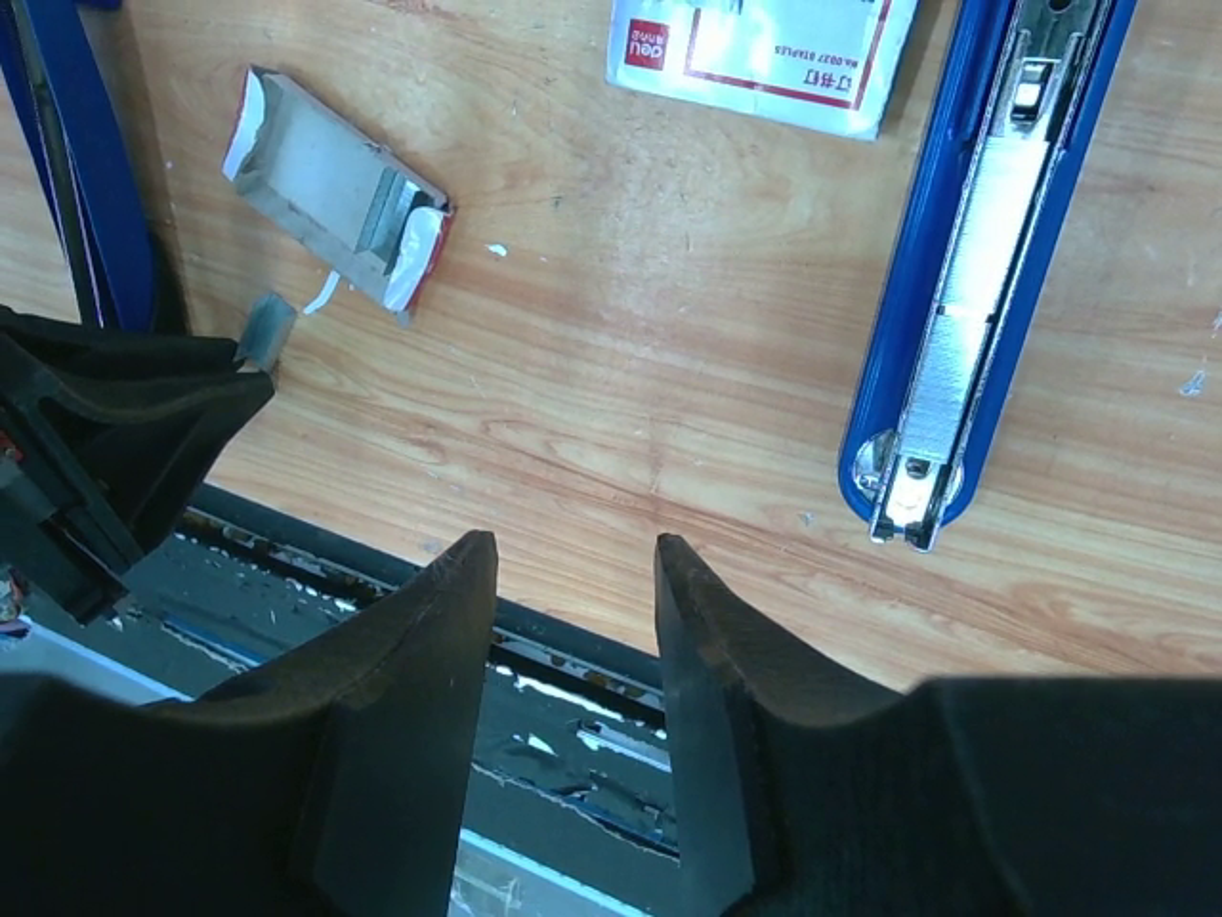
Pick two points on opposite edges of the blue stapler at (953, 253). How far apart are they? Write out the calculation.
Real size: about 3.4 cm
Edges: (900, 236), (1041, 282)
Apparent size = sqrt((1041 - 900)^2 + (282 - 236)^2) = 148 px
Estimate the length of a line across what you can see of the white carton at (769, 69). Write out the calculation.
Real size: about 6.8 cm
Edges: (608, 69), (896, 69)
Apparent size = 896 - 608 = 288 px
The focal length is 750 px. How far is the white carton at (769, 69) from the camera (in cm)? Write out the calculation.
Depth = focal length * real size / apparent size = 750 * 6.8 / 288 = 17.7 cm
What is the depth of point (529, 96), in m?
0.207
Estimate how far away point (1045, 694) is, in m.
0.033
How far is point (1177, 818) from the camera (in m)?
0.030
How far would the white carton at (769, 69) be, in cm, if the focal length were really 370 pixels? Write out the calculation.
Depth = focal length * real size / apparent size = 370 * 6.8 / 288 = 8.7 cm
